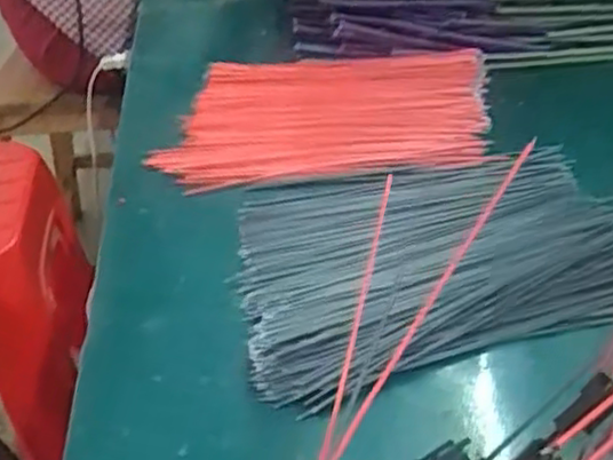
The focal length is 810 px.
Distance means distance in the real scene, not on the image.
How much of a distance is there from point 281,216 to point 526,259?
5.00 inches

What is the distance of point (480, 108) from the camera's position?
0.511 meters

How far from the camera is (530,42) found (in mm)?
555

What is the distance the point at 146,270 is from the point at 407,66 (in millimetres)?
234

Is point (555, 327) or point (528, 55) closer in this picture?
point (555, 327)

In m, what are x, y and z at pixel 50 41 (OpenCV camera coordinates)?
(-0.368, -0.271, 1.154)

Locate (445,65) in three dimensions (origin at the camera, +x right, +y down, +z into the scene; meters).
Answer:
(0.090, -0.106, 0.530)

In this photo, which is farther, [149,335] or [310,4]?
[310,4]

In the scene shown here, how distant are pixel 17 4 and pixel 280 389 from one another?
0.988 meters

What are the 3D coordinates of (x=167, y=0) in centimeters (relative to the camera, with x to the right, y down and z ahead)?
(-14.2, -23.5, 82.7)

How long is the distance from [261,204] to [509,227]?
0.131 meters

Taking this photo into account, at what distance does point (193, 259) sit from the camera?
0.401 metres

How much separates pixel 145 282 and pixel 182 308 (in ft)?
0.097

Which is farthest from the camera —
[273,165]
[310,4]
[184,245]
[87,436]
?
[310,4]

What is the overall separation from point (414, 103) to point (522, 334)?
0.205 m

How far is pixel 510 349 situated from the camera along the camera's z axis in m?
0.343

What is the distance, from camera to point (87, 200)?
1.780 metres

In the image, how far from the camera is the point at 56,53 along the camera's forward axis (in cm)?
116.0

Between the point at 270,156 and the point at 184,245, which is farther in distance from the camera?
the point at 270,156

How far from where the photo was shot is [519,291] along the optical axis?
1.168 feet

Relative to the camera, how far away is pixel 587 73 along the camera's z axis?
1.862 feet

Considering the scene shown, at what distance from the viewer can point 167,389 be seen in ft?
1.095

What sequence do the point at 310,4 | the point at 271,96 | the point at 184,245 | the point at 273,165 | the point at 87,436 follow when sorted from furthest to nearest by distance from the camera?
the point at 310,4, the point at 271,96, the point at 273,165, the point at 184,245, the point at 87,436
